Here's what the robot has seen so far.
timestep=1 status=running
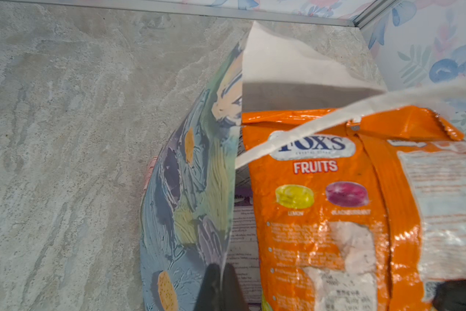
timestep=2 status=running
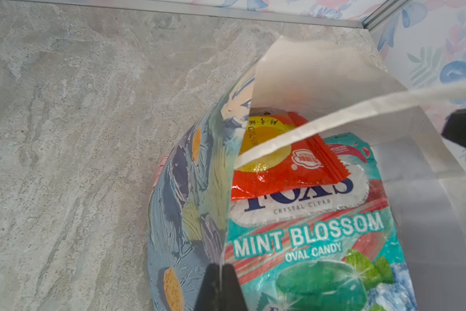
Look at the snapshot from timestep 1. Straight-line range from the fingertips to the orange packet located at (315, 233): 5.3 centimeters.
